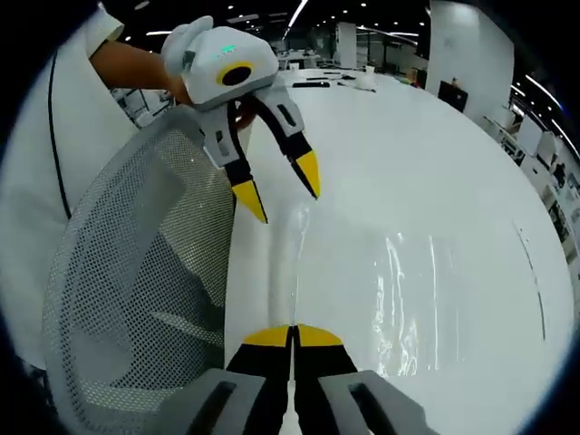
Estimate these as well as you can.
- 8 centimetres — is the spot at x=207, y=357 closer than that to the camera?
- nope
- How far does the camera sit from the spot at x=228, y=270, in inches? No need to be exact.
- 8 inches
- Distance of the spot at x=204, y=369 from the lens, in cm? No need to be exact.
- 15 centimetres
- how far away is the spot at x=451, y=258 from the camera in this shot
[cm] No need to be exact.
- 19 centimetres
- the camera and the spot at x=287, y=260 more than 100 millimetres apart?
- yep
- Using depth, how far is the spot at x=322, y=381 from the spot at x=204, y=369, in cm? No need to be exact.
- 17 centimetres
